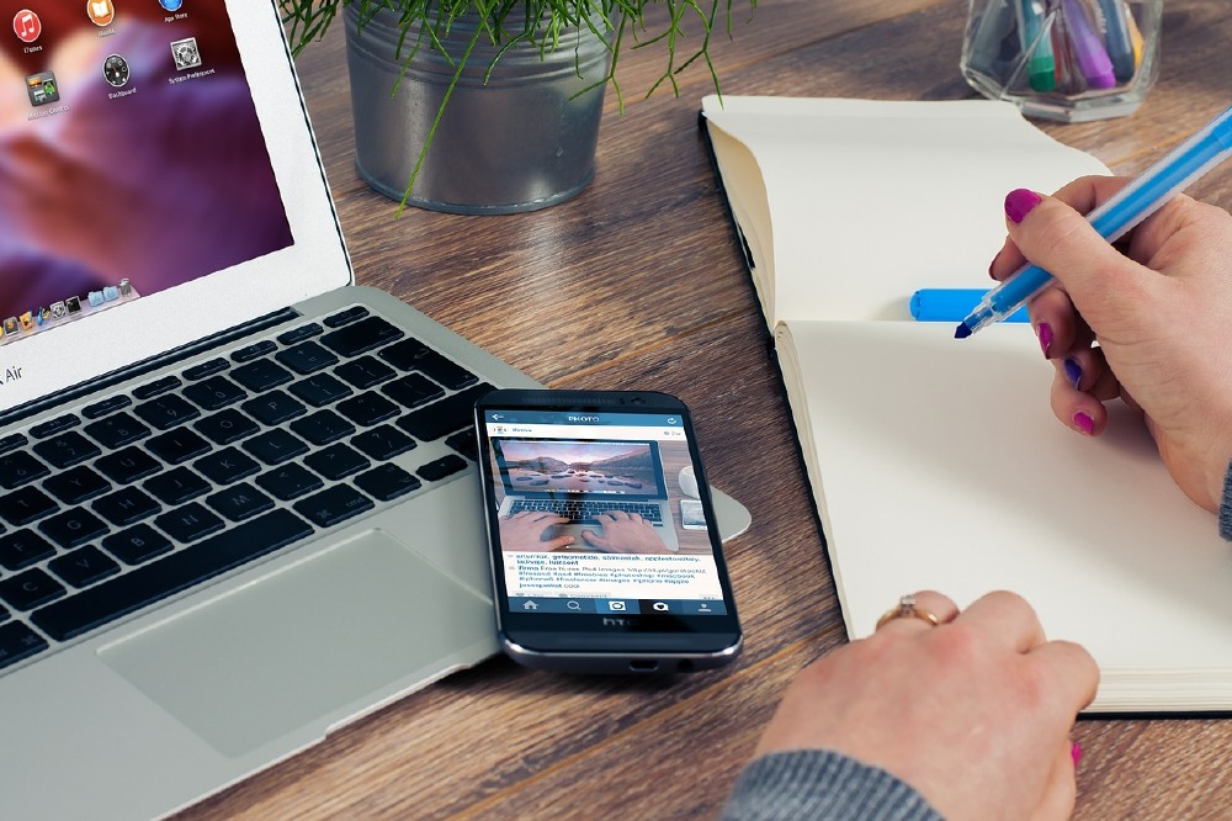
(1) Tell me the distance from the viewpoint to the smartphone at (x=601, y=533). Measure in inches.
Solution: Approx. 25.0 inches
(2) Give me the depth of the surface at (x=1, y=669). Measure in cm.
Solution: Approx. 58.9 centimetres
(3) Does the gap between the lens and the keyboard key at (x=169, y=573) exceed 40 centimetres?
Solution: Yes
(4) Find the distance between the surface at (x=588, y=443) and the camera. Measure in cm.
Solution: Approx. 67.6 centimetres
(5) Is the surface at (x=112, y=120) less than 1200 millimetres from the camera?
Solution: Yes
